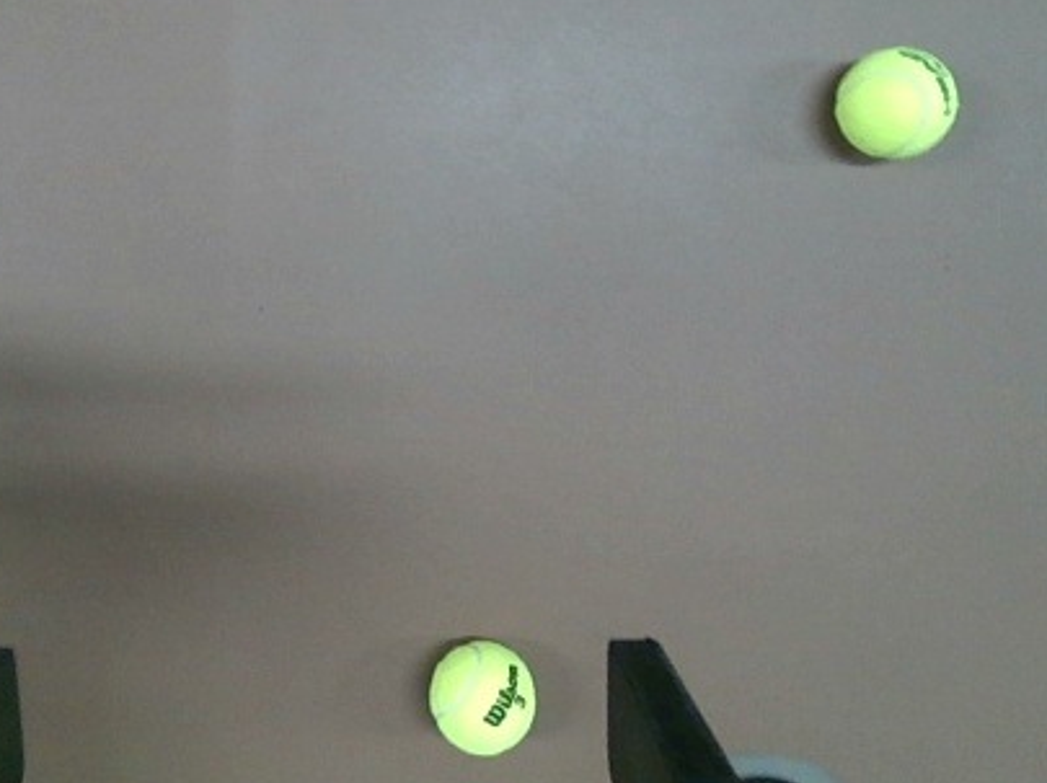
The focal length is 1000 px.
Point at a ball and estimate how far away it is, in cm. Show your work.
Location: (482, 696)
Endpoints: (483, 642), (483, 755)
Apparent size = 755 - 642 = 113 px
Actual size ≈ 6.8 cm
Distance = focal length · actual size / apparent size = 1000 · 6.8 / 113 = 60.2 cm
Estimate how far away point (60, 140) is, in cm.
64.8
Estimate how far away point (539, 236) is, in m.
0.652
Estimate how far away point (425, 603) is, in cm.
67.6
